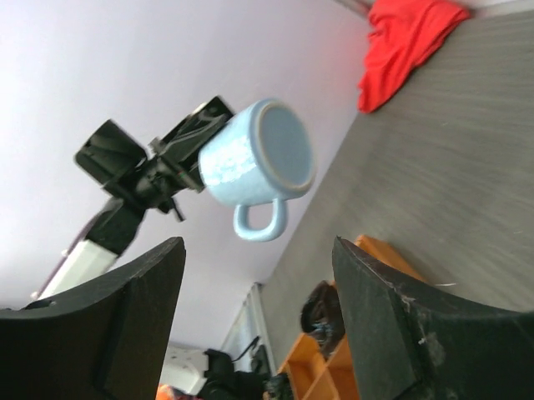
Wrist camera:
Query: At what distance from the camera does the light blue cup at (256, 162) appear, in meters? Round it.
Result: roughly 0.29 meters
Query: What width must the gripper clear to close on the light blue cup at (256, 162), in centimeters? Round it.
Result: roughly 11 centimeters
